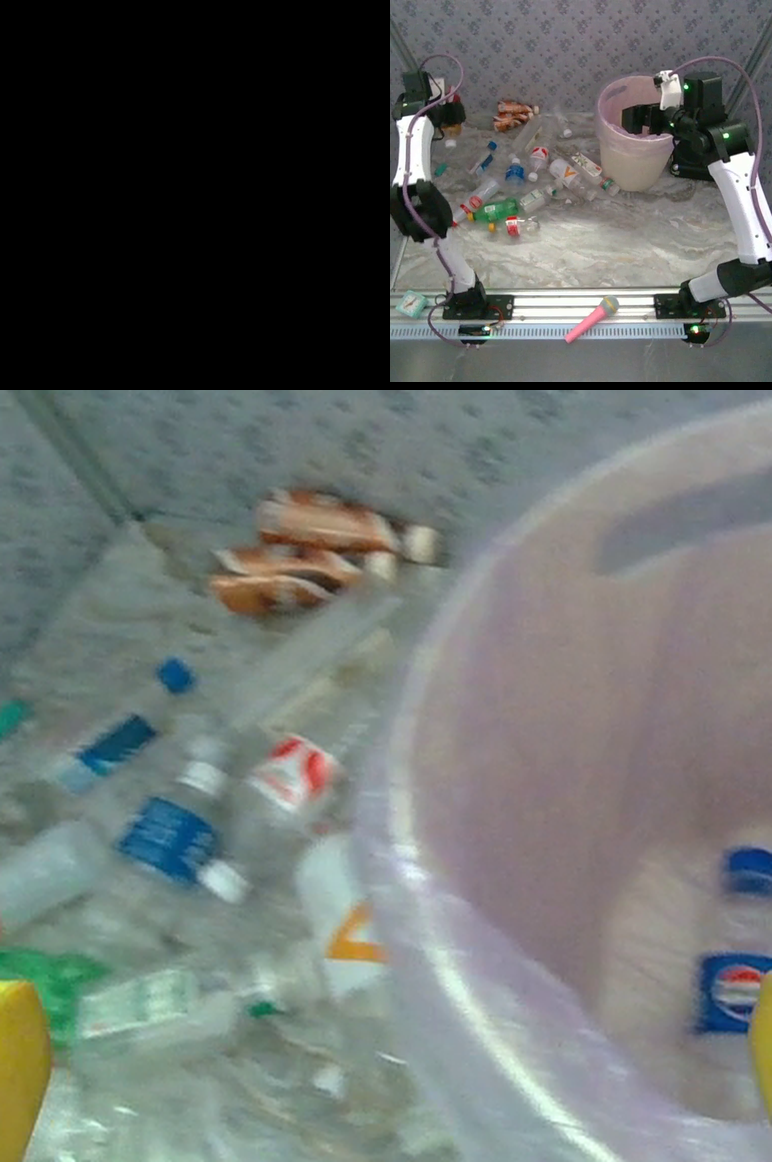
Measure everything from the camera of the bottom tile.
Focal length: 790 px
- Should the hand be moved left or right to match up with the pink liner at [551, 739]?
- right
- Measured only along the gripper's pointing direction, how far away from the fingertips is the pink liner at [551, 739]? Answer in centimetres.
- 22.4 centimetres
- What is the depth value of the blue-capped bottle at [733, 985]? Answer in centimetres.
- 39.1 centimetres
